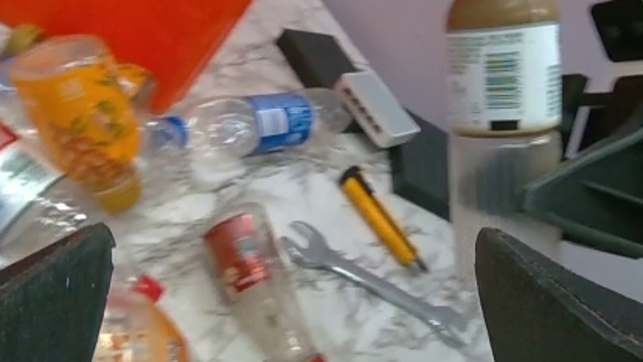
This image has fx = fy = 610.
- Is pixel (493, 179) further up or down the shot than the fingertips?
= up
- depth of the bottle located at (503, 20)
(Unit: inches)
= 10.8
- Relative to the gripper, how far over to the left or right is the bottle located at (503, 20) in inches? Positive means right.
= 3.5
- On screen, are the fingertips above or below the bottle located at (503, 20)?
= below
